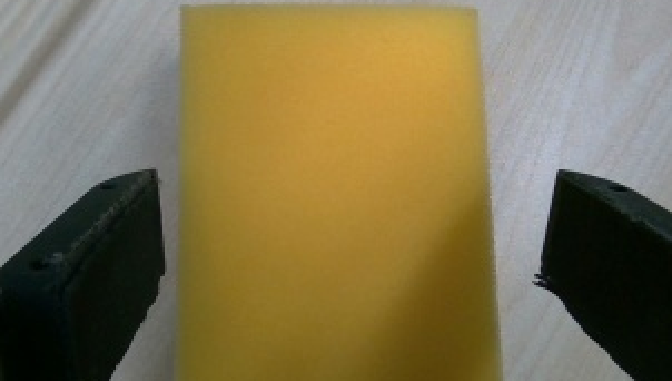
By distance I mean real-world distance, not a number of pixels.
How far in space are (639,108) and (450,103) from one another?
8.1 centimetres

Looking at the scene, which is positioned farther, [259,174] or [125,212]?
[259,174]

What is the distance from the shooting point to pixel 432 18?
4.31 inches

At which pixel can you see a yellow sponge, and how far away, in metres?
[334, 219], 0.101 metres

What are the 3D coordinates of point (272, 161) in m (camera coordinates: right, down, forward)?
(-0.013, -0.006, 0.101)

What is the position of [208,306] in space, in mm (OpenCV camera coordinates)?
(-26, 23, 98)

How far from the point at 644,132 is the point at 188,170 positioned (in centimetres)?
13.7

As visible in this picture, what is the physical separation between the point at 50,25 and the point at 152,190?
8.0 centimetres

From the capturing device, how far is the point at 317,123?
0.103 m

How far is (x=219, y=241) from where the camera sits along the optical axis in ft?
0.326

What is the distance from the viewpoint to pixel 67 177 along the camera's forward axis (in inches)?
5.04

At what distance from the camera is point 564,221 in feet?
0.301

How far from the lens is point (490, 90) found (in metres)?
0.146

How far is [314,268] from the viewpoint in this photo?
0.328ft

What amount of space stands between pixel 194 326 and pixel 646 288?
0.080 metres

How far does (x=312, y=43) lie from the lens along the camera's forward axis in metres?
0.104

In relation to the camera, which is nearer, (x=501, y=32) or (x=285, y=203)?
(x=285, y=203)

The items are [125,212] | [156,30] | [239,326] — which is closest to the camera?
[125,212]
